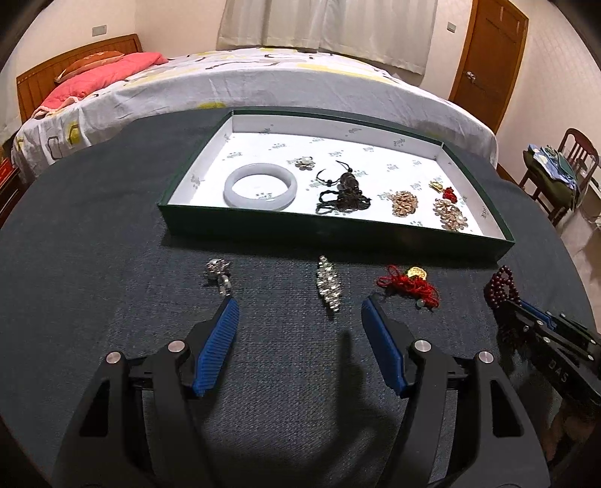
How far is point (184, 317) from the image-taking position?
0.428ft

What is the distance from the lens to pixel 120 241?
0.527 ft

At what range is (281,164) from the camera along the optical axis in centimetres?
24.9

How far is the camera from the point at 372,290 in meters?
0.158

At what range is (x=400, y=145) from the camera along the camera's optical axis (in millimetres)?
307

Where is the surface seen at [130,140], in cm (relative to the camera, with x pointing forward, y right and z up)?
(29.3, -29.4, 17.6)

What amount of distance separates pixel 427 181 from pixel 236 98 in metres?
0.450

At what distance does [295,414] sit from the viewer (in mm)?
101

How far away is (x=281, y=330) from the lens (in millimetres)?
133

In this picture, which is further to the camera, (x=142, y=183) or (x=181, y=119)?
(x=181, y=119)

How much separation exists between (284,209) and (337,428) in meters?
0.171

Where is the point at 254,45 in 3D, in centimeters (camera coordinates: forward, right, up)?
(127.5, -35.5, 151.6)

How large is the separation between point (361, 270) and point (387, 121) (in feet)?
1.513

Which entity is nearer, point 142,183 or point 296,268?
point 296,268

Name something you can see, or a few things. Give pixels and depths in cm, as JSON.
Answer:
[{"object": "sparkly oblong brooch", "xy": [329, 287], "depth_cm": 14.7}]

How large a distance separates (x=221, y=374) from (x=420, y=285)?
0.146 metres

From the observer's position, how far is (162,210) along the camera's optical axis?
0.149 metres

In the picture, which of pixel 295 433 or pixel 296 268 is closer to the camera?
pixel 295 433
